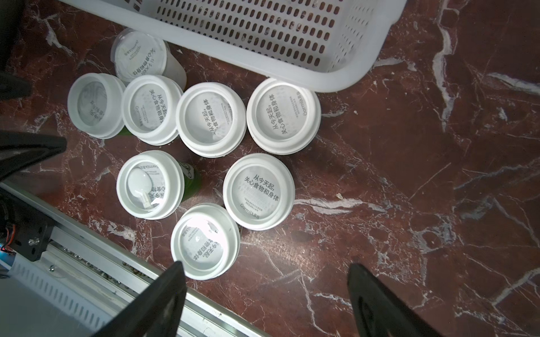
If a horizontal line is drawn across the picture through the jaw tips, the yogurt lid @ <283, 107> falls above it.
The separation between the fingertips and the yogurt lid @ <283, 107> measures 6 inches.
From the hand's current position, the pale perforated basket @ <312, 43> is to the right.
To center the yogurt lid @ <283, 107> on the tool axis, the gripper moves 1 inch right and 2 inches up.
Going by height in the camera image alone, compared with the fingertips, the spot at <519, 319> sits lower.
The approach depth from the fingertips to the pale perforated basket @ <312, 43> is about 9 inches.
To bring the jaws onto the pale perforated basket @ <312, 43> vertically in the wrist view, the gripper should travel 4 inches up.
